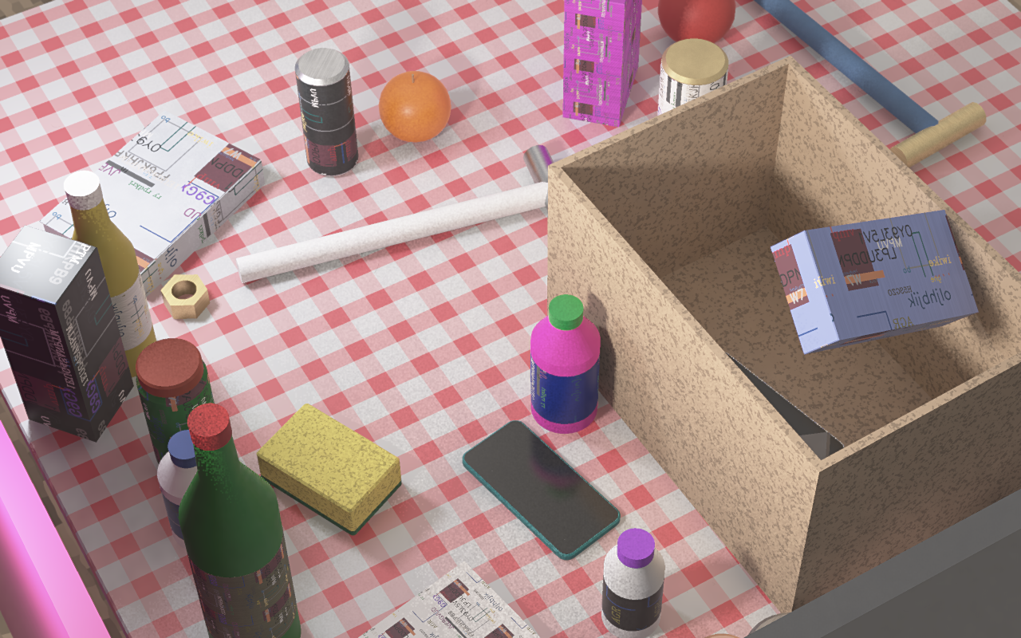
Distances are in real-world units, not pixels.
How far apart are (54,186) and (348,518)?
0.534m

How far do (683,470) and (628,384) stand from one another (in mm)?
91

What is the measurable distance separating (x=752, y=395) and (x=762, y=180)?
40.0 centimetres

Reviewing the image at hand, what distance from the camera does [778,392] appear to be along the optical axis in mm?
1752

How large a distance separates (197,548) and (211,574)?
32mm

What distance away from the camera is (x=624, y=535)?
152.8 centimetres

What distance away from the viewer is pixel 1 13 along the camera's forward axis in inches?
122.28

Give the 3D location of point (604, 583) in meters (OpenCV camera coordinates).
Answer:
(0.077, 0.216, 1.558)

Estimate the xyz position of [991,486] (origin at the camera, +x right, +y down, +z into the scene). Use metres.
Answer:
(0.414, 0.144, 1.639)

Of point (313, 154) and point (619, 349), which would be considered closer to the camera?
point (619, 349)

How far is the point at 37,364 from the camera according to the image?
1.662m

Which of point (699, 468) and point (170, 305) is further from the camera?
point (170, 305)

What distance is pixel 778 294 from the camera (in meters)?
1.827

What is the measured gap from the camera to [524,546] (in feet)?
5.417

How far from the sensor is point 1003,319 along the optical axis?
158.9cm

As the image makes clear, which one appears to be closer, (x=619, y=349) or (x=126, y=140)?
(x=619, y=349)

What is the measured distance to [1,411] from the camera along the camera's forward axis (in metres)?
2.585

